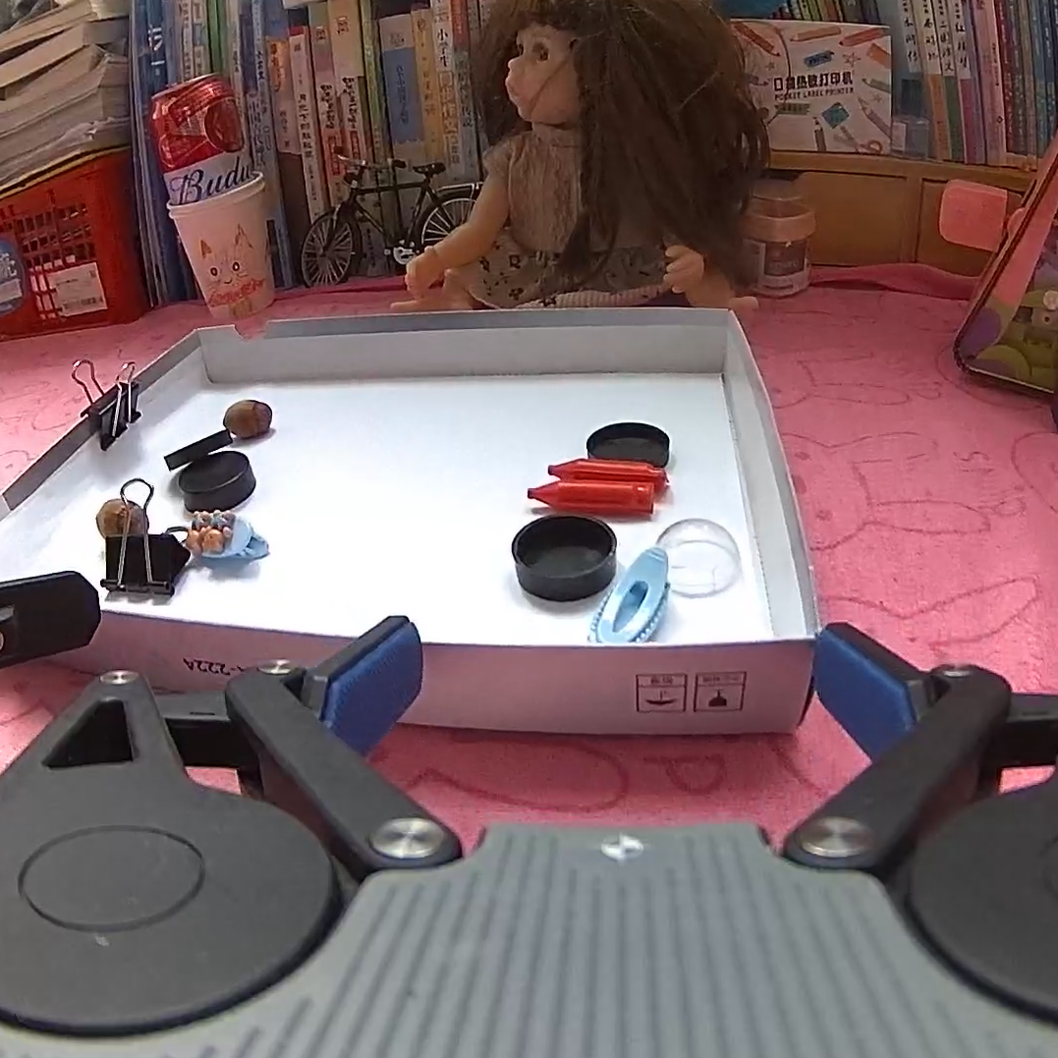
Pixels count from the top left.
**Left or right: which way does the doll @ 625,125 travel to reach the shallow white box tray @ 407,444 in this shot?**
left

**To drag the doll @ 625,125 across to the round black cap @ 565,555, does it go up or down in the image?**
down

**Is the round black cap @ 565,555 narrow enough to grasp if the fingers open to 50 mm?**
yes

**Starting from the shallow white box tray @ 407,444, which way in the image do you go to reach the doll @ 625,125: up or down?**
up

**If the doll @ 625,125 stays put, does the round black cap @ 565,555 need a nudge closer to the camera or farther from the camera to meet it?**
farther

